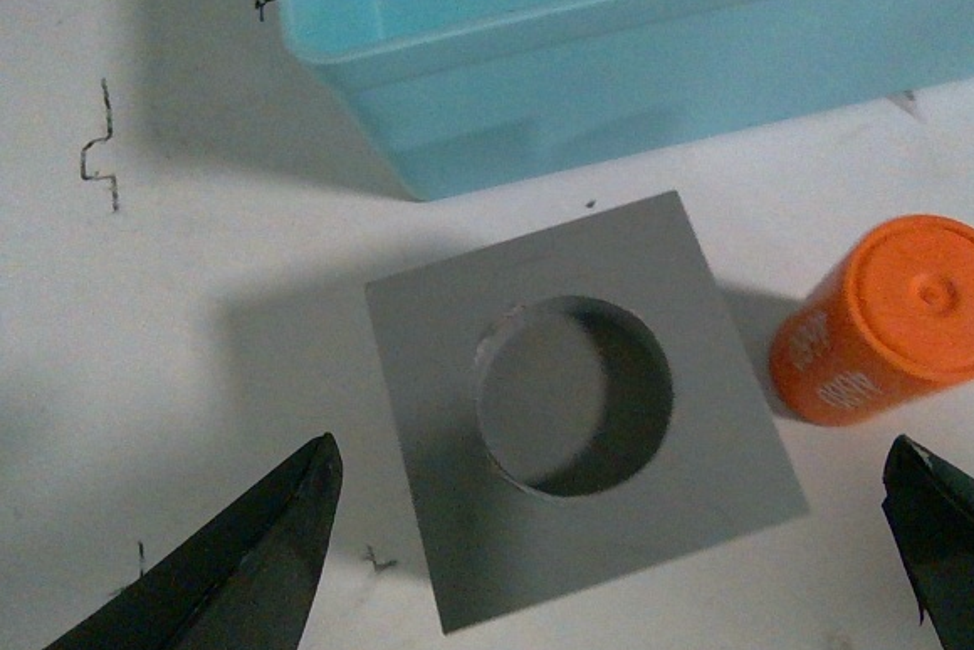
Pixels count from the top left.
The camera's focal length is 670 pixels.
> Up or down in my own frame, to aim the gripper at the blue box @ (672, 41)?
The gripper should go up.
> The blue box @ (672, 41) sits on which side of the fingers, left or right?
I'm going with right.
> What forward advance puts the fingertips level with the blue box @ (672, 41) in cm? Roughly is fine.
The blue box @ (672, 41): 13 cm.
